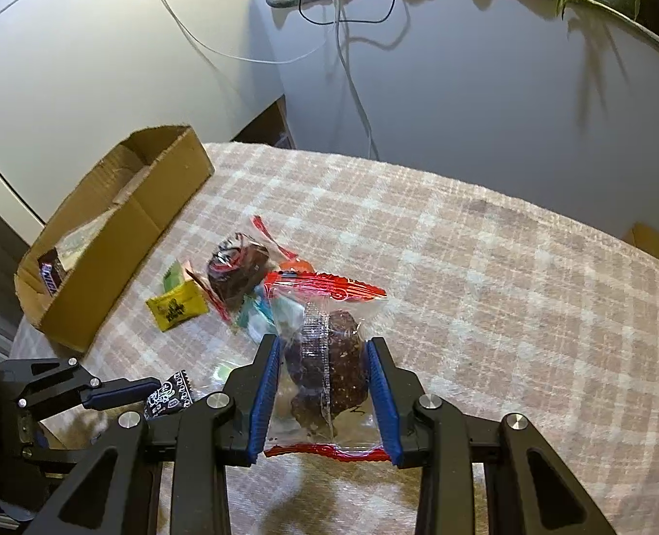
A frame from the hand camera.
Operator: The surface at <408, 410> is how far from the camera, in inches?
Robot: Roughly 2.9 inches from the viewpoint.
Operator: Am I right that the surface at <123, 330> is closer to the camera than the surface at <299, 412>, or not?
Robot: no
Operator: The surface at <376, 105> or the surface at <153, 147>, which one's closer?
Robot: Going with the surface at <153, 147>.
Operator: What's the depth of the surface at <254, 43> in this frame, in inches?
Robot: Approximately 20.9 inches.
